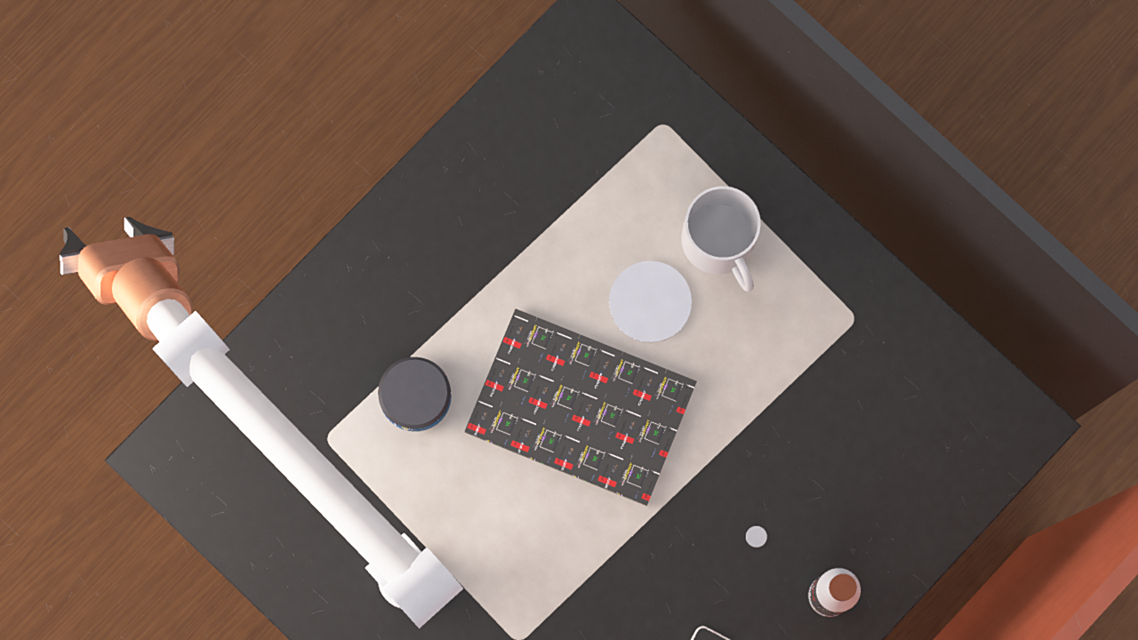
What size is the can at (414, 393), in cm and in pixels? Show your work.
Physical span ≈ 8.7 cm
Edges: (401, 359), (428, 428)
Span in pixels = √((428 − 401)² + (428 − 359)²) = 74 px
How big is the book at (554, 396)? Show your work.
Physical span ≈ 23.0 cm
Edges: (489, 370), (671, 443)
Span in pixels = √((671 − 489)² + (443 − 370)²) = 196 px
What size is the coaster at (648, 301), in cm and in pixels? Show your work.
Physical span ≈ 9.7 cm
Edges: (609, 301), (691, 301)
Span in pixels = 691 − 609 = 82 px
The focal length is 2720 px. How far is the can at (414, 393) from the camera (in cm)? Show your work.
Depth = focal length × physical span ÷ span in pixels = 2720 × 8.7 ÷ 74 = 319.8 cm
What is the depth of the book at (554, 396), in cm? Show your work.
Depth = focal length × physical span ÷ span in pixels = 2720 × 23.0 ÷ 196 = 319.2 cm
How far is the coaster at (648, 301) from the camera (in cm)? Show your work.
Depth = focal length × physical span ÷ span in pixels = 2720 × 9.7 ÷ 82 = 321.8 cm
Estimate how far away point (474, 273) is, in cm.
323.7
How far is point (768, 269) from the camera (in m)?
3.240
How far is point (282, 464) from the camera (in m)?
2.673
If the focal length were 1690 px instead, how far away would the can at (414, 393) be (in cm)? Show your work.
Depth = focal length × physical span ÷ span in pixels = 1690 × 8.7 ÷ 74 = 198.7 cm
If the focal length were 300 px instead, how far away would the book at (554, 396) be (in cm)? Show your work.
Depth = focal length × physical span ÷ span in pixels = 300 × 23.0 ÷ 196 = 35.2 cm
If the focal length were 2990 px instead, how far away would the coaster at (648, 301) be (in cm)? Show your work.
Depth = focal length × physical span ÷ span in pixels = 2990 × 9.7 ÷ 82 = 353.7 cm
